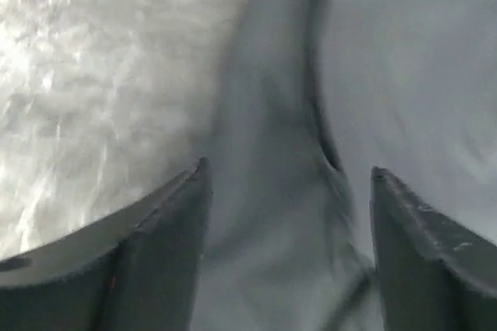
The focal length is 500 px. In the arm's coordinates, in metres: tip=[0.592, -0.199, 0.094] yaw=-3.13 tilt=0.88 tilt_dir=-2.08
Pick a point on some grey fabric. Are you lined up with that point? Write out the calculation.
Grey fabric: pixel (455, 42)
Where the gripper would land if it went straight down: (217, 139)
Offset right in the image ≈ 0.124 m
Offset up in the image ≈ 0.040 m
Image right, in the arm's axes = (cos(yaw), sin(yaw)) = (cos(-3.13), sin(-3.13)) = (-1.000, -0.012)
Image up, in the arm's axes = (-sin(yaw), cos(yaw)) = (0.012, -1.000)
Move = offset right × image right + offset up × image up = 0.124 × (-1.000, -0.012) + 0.040 × (0.012, -1.000) = (-0.124, -0.041) m
Target = tip + move = (0.592, -0.199) + (-0.124, -0.041) = (0.468, -0.240) m
Length of the move = √((-0.124)² + (-0.041)²) = 0.131 m
Lined up (within 0.02 m)? 0.131 ≥ 0.02, so no
